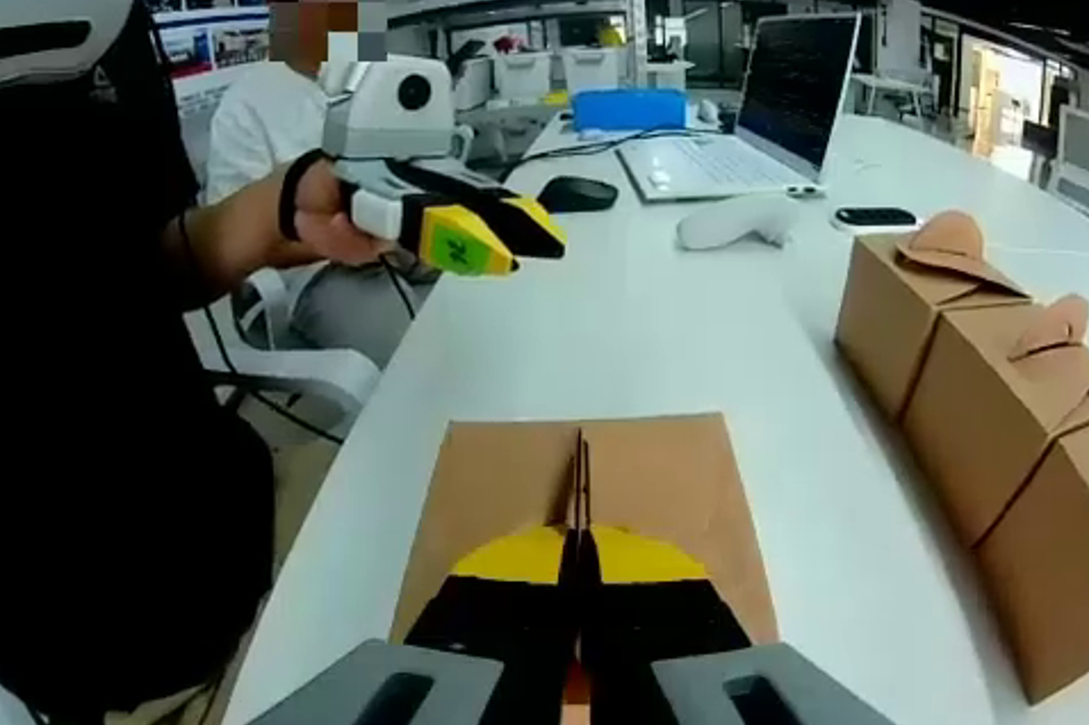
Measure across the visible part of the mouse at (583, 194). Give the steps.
Real span ≈ 9.5 cm
Edges: (538, 194), (616, 194)
Span in the image = 616 − 538 = 78 px
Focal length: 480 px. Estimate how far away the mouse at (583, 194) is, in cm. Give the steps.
Depth = focal length × real span / span in the image = 480 × 9.5 / 78 = 58.5 cm
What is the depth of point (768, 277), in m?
0.404
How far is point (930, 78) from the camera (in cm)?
399.5
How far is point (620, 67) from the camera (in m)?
1.967
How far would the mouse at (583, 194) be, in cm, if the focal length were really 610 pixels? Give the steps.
Depth = focal length × real span / span in the image = 610 × 9.5 / 78 = 74.3 cm
